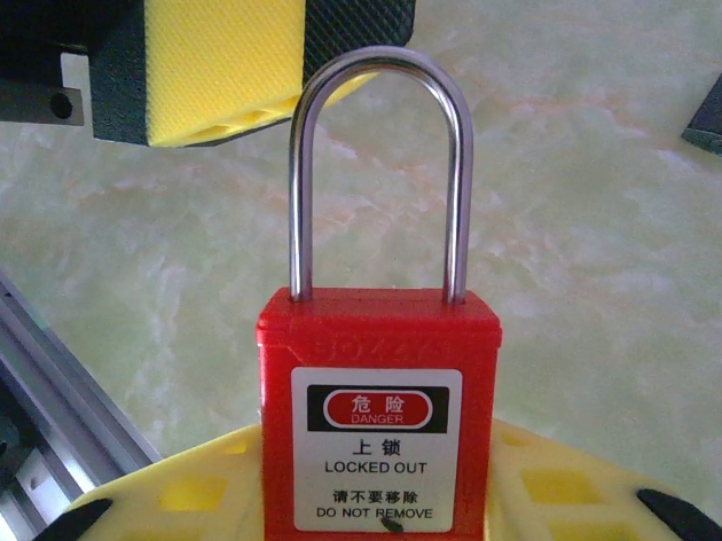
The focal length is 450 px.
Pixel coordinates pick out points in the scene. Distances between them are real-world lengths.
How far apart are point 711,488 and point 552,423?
0.055 meters

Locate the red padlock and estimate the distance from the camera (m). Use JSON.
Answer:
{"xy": [379, 375], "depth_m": 0.069}

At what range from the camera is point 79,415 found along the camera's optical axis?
26.8cm

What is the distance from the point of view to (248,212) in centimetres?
25.2

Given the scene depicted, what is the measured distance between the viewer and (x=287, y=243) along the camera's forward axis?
0.786ft

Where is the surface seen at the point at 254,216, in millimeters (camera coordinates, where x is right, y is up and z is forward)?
(-59, 30, 250)

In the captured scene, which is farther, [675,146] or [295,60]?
[675,146]

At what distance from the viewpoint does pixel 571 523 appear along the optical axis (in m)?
0.057

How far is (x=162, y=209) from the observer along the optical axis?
10.82 inches

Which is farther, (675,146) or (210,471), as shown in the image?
(675,146)

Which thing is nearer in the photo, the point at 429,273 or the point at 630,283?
the point at 630,283

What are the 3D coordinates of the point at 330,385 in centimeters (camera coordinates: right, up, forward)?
(-0.5, -1.8, 6.9)

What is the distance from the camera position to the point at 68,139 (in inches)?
12.57

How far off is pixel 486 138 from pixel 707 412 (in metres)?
0.145

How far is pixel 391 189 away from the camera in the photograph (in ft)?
0.742

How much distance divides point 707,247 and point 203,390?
242mm

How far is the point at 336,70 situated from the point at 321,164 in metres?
0.175

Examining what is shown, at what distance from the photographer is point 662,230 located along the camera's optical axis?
7.15 inches
